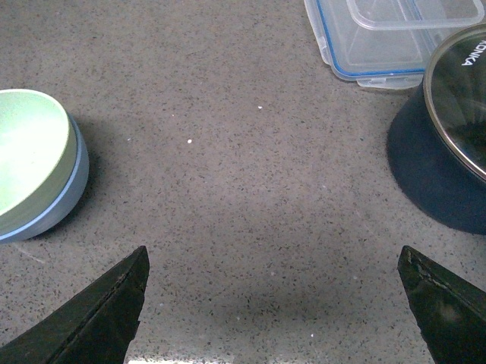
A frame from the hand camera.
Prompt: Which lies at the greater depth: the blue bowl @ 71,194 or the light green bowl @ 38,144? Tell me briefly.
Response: The light green bowl is farther.

